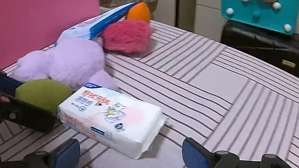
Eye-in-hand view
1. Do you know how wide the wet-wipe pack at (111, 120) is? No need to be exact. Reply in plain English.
Maybe 44 mm.
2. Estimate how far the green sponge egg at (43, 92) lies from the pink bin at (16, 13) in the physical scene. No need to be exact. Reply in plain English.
They're about 152 mm apart.
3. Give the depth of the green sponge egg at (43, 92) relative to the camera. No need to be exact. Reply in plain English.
Somewhere near 173 mm.
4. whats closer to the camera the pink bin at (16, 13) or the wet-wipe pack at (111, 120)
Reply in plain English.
The wet-wipe pack is closer.
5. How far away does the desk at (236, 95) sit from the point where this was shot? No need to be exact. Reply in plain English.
I'd estimate 210 mm.
